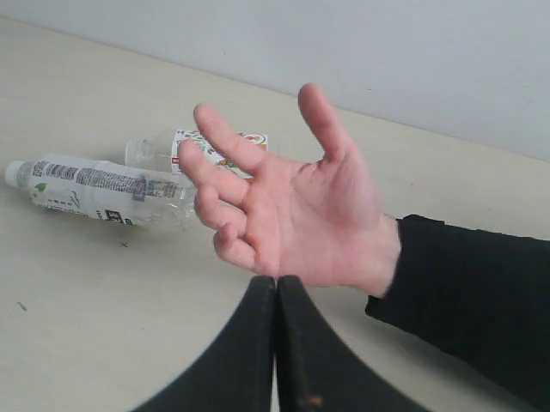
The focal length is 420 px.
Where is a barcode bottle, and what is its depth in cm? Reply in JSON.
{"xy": [96, 189], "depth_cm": 43.5}
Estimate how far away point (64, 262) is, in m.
0.43
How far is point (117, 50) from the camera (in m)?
0.77
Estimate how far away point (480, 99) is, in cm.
59.9
